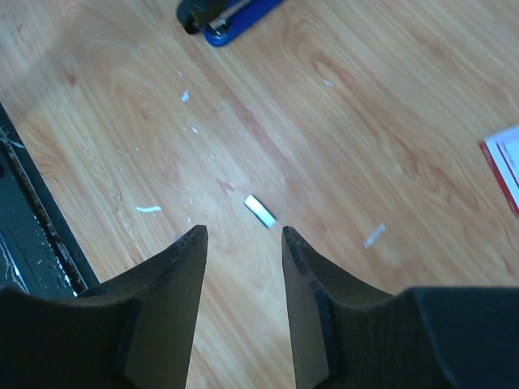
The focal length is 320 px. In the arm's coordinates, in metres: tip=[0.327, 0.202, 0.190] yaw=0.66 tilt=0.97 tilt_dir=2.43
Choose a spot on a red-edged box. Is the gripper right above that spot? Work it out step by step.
Red-edged box: at (499, 147)
Going straight down, the gripper lands at: (298, 224)
Offset right in the picture ≈ 0.171 m
Offset up in the picture ≈ 0.064 m
Picture right, in the arm's axes = (cos(yaw), sin(yaw)) = (cos(0.66), sin(0.66)) = (0.790, 0.613)
Picture up, in the arm's axes = (-sin(yaw), cos(yaw)) = (-0.613, 0.790)
Move = offset right × picture right + offset up × picture up = 0.171 × (0.790, 0.613) + 0.064 × (-0.613, 0.790) = (0.096, 0.155) m
Goal = tip + move = (0.327, 0.202) + (0.096, 0.155) = (0.423, 0.357) m
Length of the move = √(0.096² + 0.155²) = 0.182 m
Lined up (within 0.02 m)? 0.182 ≥ 0.02, so no
